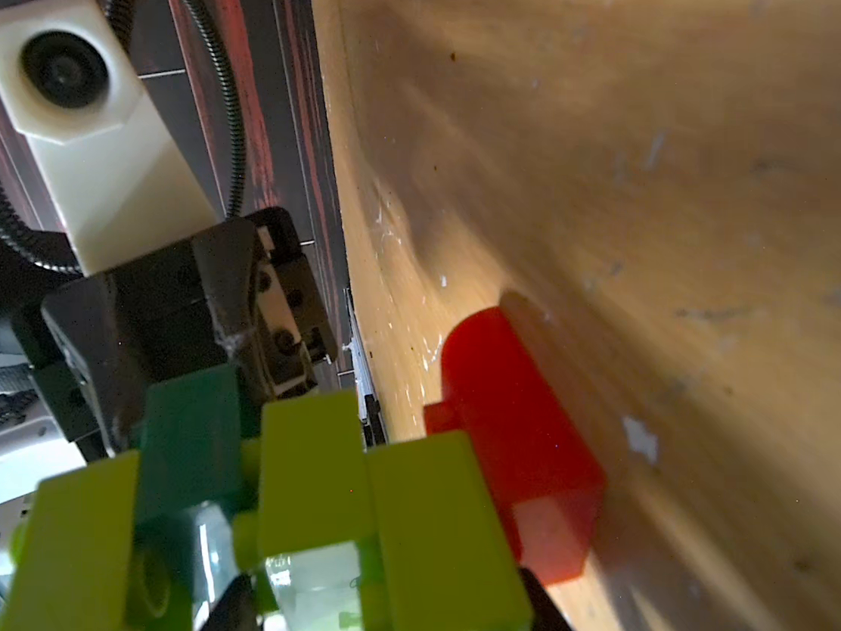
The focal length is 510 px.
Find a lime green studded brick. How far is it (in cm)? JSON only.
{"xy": [459, 626], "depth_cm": 6.7}
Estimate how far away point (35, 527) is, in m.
0.085
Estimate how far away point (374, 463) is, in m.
0.086
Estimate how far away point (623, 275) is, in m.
0.064
